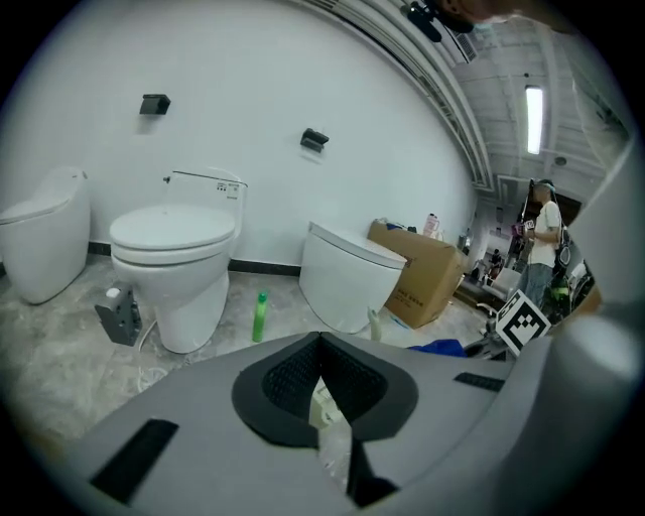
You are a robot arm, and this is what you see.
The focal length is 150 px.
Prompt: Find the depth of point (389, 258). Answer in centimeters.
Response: 58.7 centimeters.

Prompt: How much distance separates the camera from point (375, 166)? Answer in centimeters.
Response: 123.3 centimeters.

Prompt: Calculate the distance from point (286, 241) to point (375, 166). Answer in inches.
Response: 41.7 inches.

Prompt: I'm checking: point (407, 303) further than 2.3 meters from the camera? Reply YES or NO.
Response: NO.

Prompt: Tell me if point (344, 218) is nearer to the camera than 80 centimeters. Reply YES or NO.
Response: NO.

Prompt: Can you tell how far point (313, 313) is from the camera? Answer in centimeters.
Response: 87.9 centimeters.

